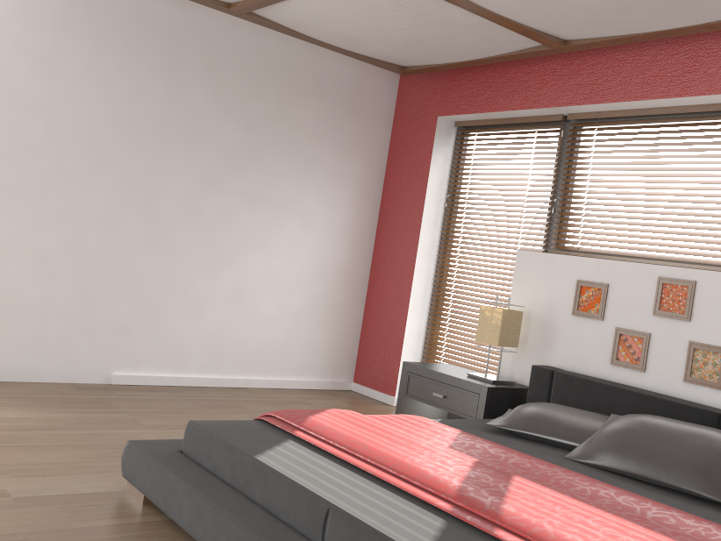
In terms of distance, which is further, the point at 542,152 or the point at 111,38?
the point at 542,152

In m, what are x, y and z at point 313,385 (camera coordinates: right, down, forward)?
(-0.35, 0.84, 5.74)

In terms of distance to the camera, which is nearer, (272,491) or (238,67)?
(272,491)

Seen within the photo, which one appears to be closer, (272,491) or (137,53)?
(272,491)

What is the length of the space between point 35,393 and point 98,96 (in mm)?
1751

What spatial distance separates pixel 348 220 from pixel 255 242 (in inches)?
31.7

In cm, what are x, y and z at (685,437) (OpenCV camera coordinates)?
(126, 64, 306)

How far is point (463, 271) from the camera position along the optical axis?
547 cm

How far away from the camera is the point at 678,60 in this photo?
4.14 metres

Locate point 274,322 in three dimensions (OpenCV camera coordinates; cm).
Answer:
(-61, 36, 550)

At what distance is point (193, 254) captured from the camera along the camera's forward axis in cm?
507

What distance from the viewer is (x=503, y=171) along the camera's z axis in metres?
5.35

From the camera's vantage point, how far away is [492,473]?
8.56ft

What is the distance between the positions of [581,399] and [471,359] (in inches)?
51.3

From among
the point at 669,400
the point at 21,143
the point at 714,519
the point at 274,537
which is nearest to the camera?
the point at 274,537

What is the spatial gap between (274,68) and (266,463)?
136 inches

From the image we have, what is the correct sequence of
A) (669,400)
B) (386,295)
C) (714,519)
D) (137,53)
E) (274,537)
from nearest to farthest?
(274,537)
(714,519)
(669,400)
(137,53)
(386,295)

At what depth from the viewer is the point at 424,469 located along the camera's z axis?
98.8 inches

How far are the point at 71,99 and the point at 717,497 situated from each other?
12.6ft

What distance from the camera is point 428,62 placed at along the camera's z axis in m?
5.17

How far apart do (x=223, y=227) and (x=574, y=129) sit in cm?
235

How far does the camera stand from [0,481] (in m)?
2.83

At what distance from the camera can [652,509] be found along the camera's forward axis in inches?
99.3
